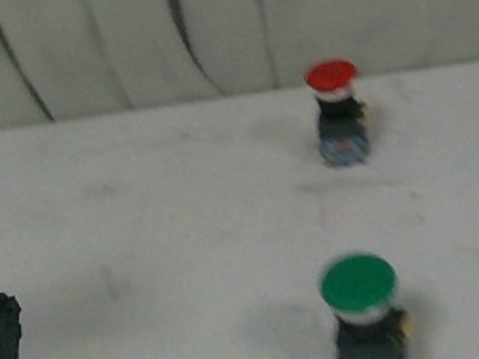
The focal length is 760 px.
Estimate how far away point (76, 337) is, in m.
0.49
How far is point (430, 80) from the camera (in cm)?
65.7
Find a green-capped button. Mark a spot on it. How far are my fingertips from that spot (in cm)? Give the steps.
Where the fingertips would meet: at (297, 297), depth: about 10.0 cm
Green-capped button: at (360, 283), depth: about 37.2 cm
Ahead = object depth - fingertip depth = 37.2 - 10.0 = 27.2 cm
Right of the fingertips: about 5.2 cm
Down from the fingertips: about 5.5 cm
Straight-line distance = sqrt(ahead^2 + right^2 + down^2) = sqrt(27.2^2 + 5.2^2 + 5.5^2) = 28.2 cm
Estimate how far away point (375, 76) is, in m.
0.68
